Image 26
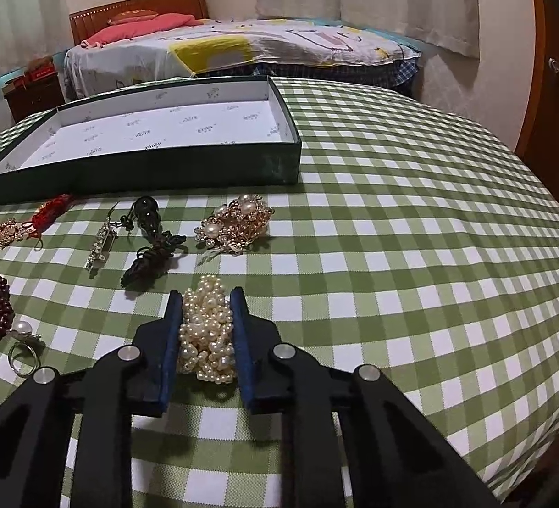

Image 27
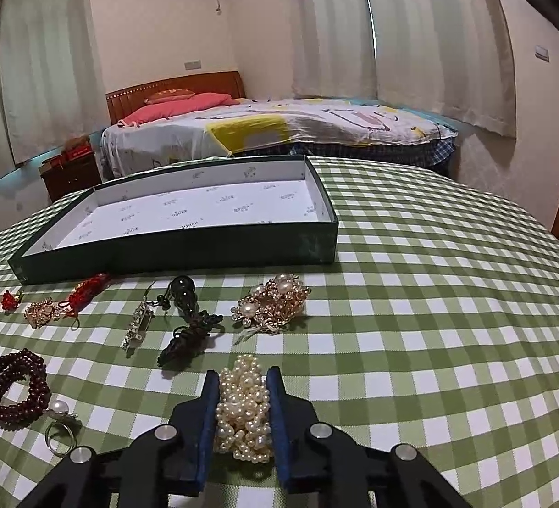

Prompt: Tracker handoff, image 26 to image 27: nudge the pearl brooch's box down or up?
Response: down

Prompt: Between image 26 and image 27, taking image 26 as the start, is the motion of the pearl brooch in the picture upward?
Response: no

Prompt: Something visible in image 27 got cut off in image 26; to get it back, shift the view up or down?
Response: up

